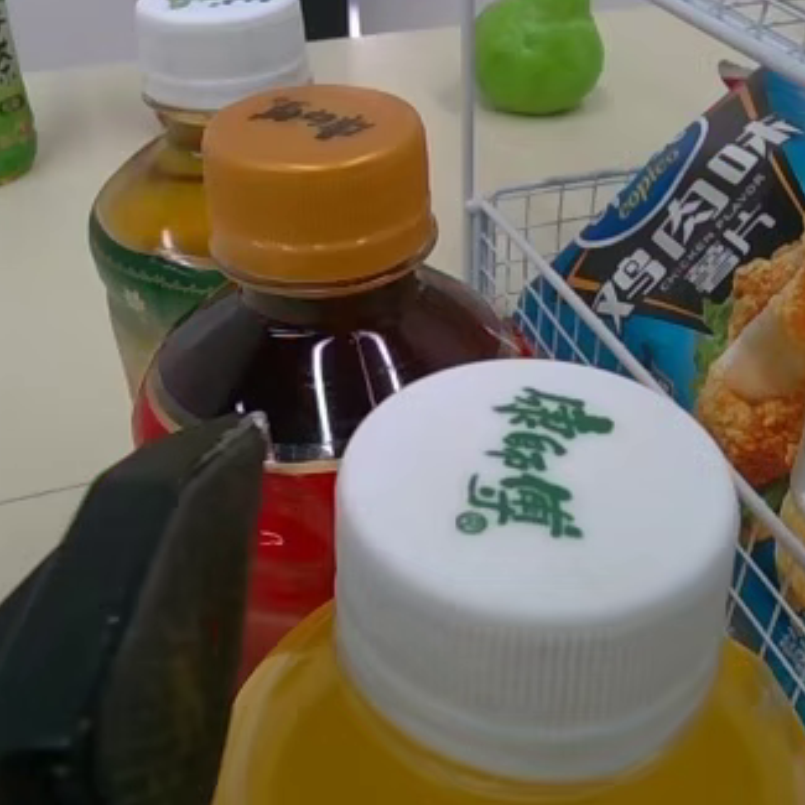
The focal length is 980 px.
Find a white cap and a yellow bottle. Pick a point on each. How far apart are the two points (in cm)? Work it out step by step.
White cap: pixel (536, 511), depth ≈ 7.0 cm
Yellow bottle: pixel (518, 744), depth ≈ 6.7 cm
Gap in the image plane ≈ 1.6 cm
Depth gap = 7.0 - 6.7 = 0.3 cm
Distance = sqrt(gap in the image plane^2 + depth gap^2) = sqrt(1.6^2 + 0.3^2) = 1.6 cm
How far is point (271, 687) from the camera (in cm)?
9.4
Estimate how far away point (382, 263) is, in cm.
12.7
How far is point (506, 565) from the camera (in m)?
0.065
